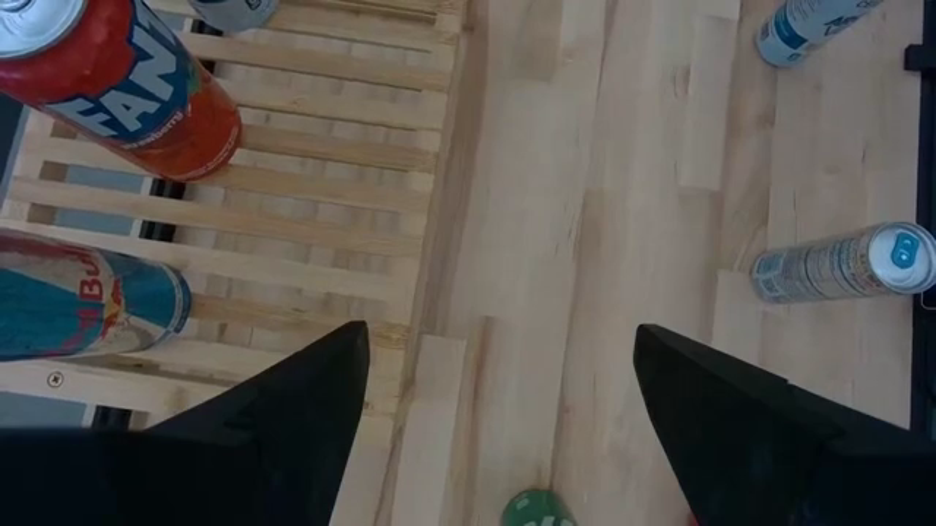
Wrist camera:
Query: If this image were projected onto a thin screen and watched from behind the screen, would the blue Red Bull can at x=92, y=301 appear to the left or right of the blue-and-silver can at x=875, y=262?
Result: right
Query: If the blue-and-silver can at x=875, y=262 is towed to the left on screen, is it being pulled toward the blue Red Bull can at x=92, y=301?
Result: yes
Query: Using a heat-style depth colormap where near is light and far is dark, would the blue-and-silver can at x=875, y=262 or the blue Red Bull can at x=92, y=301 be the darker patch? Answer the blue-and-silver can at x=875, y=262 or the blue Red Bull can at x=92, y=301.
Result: the blue-and-silver can
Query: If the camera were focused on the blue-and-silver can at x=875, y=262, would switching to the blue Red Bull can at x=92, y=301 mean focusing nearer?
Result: yes
